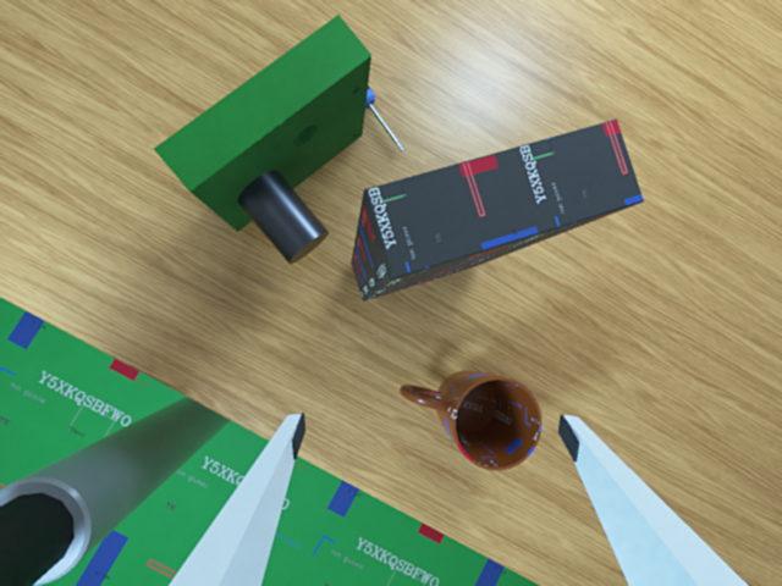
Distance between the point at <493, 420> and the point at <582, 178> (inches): 11.7
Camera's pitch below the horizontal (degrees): 83
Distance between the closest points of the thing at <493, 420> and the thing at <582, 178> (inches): 3.2
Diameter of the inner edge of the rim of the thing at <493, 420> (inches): 2.7
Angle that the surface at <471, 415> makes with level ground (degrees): 0
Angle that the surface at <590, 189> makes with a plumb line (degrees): 90
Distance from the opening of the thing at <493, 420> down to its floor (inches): 3.4
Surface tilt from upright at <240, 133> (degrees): 90
